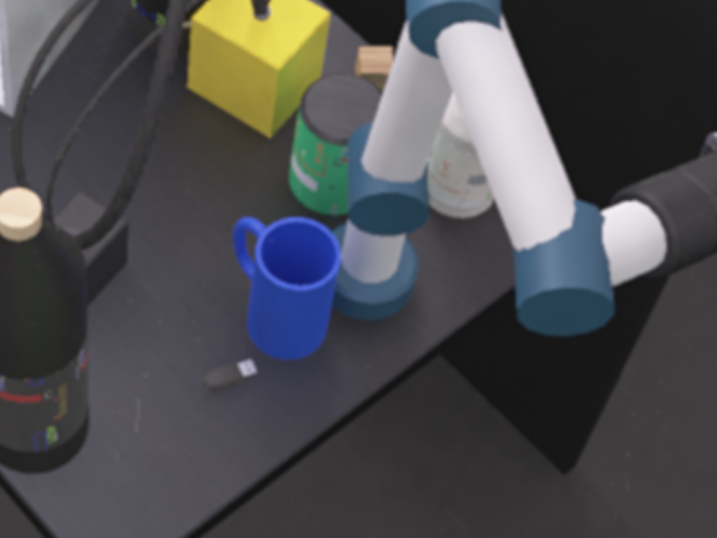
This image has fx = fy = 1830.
Checking the spot at (48, 364) against the mug near (295, 262), the one with less depth is the spot at (48, 364).
The camera is separated from the block near (374, 65) by one hundred sixty-three centimetres.
Along the optical axis, the spot at (580, 71) is offset behind the spot at (289, 358) by twenty-nine centimetres.
Going straight from the spot at (395, 266) to the block near (374, 65) covers twenty-two centimetres.
